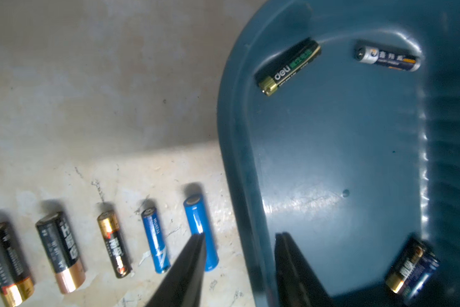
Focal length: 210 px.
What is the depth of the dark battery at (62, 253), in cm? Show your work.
Real span: about 5.0 cm
Endpoints: (48, 215), (76, 289)
Span in pixels = sqrt((76 - 48)^2 + (289 - 215)^2) = 79 px
Depth = focal length * real span / span in pixels = 210 * 5.0 / 79 = 13.3 cm
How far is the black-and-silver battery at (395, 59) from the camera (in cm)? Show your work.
Real span: about 4.6 cm
Endpoints: (354, 52), (419, 64)
Span in pixels = sqrt((419 - 354)^2 + (64 - 52)^2) = 66 px
Depth = focal length * real span / span in pixels = 210 * 4.6 / 66 = 14.6 cm
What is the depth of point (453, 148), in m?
0.148
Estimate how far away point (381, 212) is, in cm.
16.6
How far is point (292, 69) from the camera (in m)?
0.130
